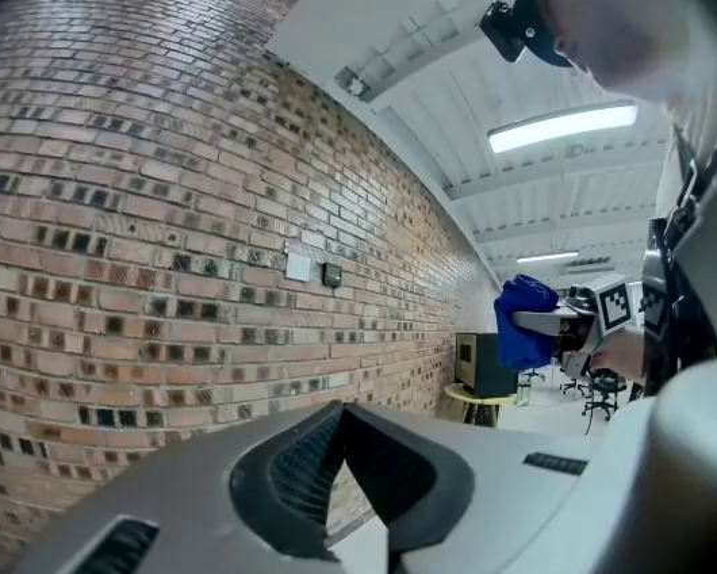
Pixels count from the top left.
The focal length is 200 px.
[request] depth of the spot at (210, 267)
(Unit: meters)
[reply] 0.48m
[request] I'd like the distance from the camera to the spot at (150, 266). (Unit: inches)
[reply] 14in
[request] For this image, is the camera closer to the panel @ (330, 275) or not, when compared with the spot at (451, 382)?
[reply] yes
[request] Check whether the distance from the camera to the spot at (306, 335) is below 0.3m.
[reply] no
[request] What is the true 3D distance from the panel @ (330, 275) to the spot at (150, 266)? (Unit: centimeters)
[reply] 60cm
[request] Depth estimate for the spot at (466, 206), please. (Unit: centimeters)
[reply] 267cm
